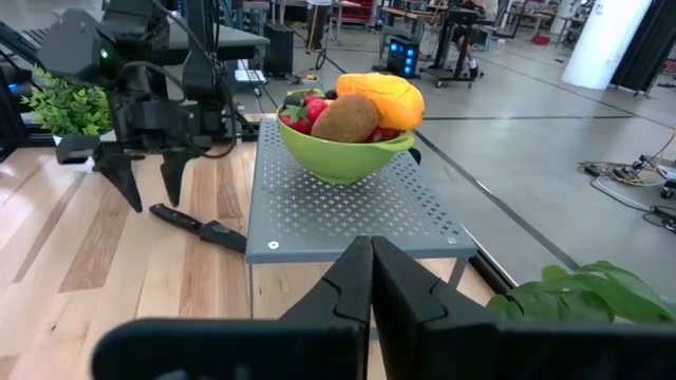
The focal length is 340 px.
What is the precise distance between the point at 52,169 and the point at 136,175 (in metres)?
0.14

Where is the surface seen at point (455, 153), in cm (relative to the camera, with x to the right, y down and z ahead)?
(103.8, -33.2, 304.4)

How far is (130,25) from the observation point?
42.6 cm

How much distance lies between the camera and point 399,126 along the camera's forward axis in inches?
14.66

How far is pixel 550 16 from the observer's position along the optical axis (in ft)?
19.63

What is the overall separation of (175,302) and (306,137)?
0.829 feet

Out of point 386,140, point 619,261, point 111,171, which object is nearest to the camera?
point 386,140

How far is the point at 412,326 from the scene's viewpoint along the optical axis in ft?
0.21

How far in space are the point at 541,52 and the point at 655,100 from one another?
194.1cm

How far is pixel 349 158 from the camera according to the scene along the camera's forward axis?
351mm

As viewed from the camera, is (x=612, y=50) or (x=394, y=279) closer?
(x=394, y=279)

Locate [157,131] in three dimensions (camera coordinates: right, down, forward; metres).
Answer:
(-0.236, -0.078, 0.446)

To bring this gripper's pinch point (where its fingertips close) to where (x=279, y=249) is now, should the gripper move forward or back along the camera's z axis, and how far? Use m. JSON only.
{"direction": "forward", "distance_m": 0.195}

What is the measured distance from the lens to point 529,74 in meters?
5.93

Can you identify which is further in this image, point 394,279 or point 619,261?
point 619,261

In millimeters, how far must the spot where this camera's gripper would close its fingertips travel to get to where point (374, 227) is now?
240

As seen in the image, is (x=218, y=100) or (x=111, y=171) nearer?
(x=111, y=171)

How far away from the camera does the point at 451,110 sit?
162.60 inches

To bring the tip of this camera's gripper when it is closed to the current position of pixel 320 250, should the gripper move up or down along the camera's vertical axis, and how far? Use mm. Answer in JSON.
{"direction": "down", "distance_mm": 35}

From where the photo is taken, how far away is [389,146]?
33.7cm

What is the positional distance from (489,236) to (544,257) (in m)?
0.30

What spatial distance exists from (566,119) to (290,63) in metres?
3.54

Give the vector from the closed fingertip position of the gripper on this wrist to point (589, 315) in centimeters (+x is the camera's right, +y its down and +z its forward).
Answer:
(12.5, 4.9, 7.4)

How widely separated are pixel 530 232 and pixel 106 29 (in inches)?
90.58

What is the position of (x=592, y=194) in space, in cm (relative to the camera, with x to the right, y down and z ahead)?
(196.2, 2.9, 263.7)

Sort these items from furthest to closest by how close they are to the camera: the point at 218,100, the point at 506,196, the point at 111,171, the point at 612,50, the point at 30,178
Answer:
the point at 612,50 > the point at 506,196 > the point at 218,100 > the point at 30,178 > the point at 111,171

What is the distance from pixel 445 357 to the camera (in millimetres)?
50
